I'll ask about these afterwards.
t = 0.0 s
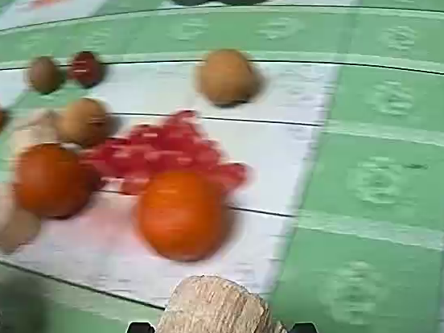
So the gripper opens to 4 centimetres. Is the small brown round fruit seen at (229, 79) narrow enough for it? Yes
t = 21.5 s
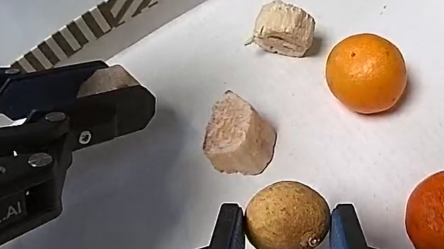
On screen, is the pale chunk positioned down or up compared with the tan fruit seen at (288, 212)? Up
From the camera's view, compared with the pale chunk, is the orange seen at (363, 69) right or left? Right
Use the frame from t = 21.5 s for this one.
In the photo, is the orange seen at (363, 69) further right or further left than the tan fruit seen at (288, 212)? Right
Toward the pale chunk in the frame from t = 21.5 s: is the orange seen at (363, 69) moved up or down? Down
